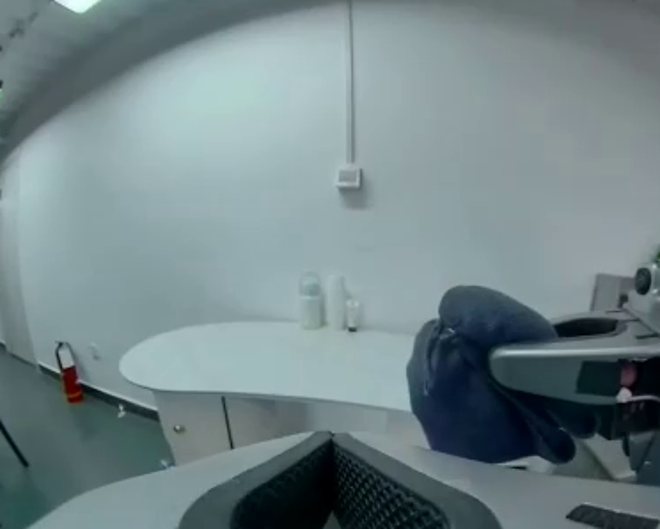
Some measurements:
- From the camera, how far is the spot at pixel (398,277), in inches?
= 39.7
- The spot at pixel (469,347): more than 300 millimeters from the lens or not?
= no
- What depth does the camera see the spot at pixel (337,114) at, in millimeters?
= 1018
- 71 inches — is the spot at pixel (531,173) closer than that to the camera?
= yes
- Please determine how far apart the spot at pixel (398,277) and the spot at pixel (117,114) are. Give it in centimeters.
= 179.3
